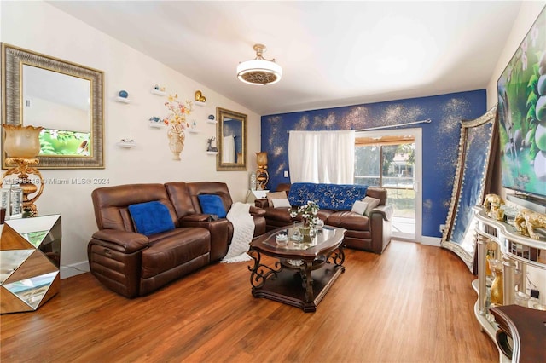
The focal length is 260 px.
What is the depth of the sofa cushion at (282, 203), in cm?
496.1
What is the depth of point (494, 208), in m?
1.923
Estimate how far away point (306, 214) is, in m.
2.770
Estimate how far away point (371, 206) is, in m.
4.195
